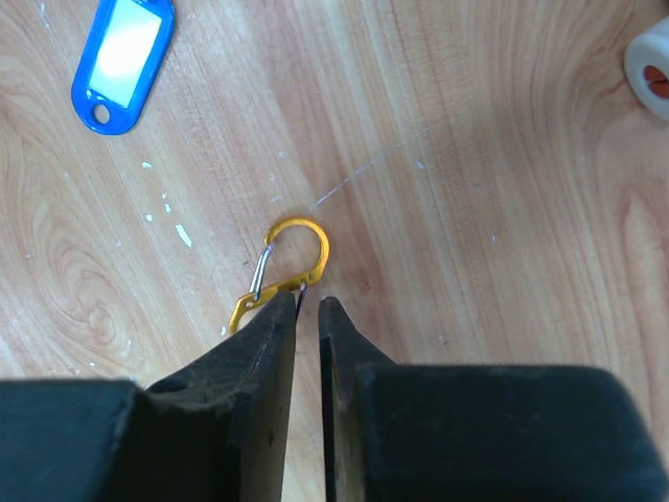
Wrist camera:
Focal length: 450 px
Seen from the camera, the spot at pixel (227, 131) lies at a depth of 14.3 centimeters.
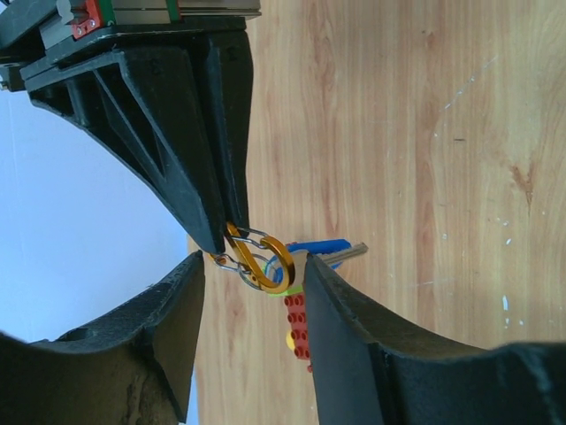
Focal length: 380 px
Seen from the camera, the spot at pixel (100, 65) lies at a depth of 12.3 centimeters.
